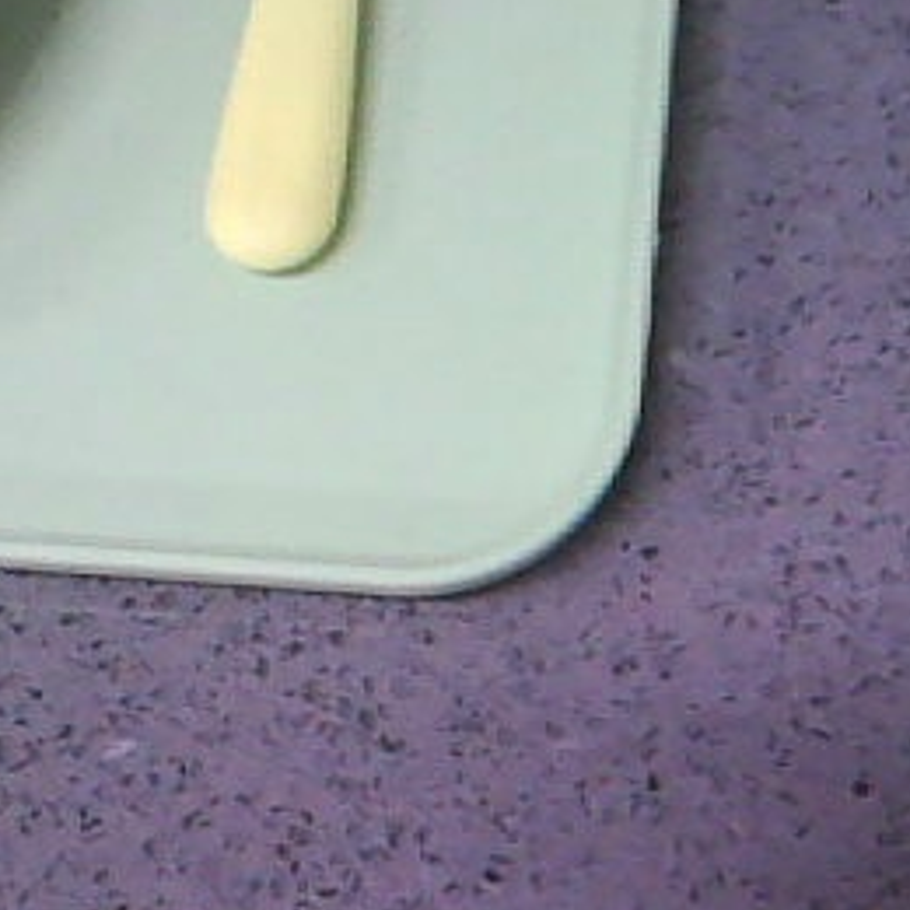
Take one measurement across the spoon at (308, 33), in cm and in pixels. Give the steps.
True span: about 1.9 cm
Endpoints: (249, 22), (356, 42)
Apparent span = sqrt((356 - 249)^2 + (42 - 22)^2) = 109 px
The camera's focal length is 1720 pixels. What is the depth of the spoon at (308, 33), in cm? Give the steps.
Distance = focal length * true span / apparent span = 1720 * 1.9 / 109 = 30.0 cm
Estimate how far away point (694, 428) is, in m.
0.273
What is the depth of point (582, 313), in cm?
27.6
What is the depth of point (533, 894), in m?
0.251
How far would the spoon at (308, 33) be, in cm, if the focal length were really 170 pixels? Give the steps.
Distance = focal length * true span / apparent span = 170 * 1.9 / 109 = 3.0 cm
